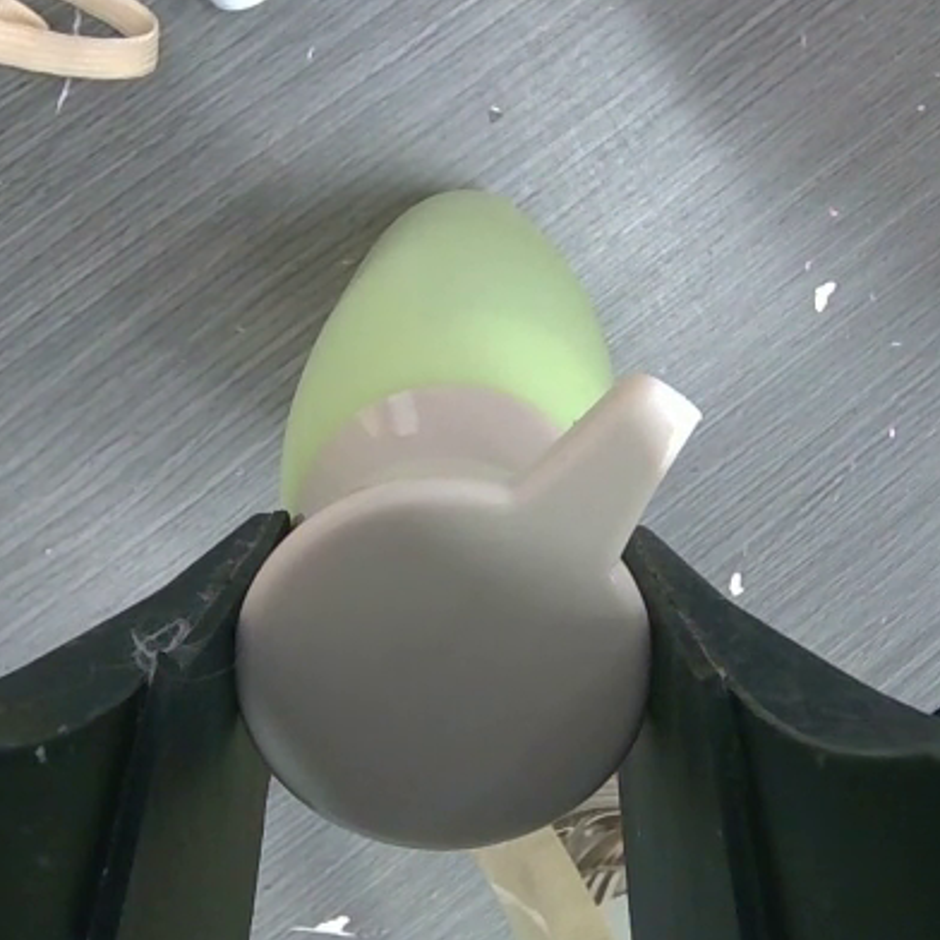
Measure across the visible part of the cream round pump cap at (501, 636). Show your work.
Physical size ≈ 4.2 cm
Opposite edges: (434, 476), (573, 806)
Apparent size = √((573 - 434)² + (806 - 476)²) = 358 px
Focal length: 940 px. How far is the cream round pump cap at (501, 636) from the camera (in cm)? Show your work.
Distance from the camera = focal length · physical size / apparent size = 940 · 4.2 / 358 = 11.0 cm
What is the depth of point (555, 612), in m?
0.104
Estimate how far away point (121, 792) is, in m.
0.073
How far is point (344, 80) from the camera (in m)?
0.256
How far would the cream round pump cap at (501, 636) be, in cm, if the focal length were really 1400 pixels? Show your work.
Distance from the camera = focal length · physical size / apparent size = 1400 · 4.2 / 358 = 16.4 cm
